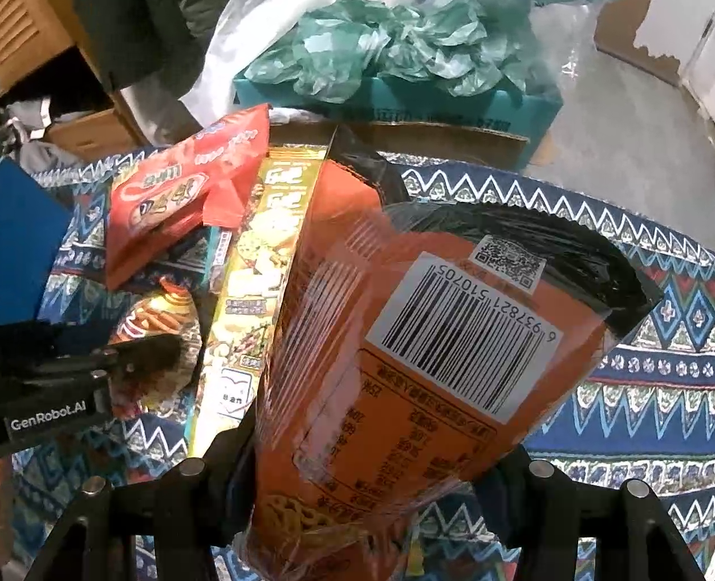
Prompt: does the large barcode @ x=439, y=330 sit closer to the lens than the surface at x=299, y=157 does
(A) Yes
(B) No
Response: A

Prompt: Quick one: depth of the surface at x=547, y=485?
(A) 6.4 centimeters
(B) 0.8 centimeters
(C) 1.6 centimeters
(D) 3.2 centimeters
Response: A

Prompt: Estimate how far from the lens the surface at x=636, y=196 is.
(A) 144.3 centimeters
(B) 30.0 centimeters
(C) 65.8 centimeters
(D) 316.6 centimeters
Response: C

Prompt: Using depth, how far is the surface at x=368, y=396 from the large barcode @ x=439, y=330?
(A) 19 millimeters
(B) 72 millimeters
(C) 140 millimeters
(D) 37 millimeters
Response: A

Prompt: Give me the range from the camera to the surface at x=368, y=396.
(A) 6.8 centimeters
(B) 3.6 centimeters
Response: A

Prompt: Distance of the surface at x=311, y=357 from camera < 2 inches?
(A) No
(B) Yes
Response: A

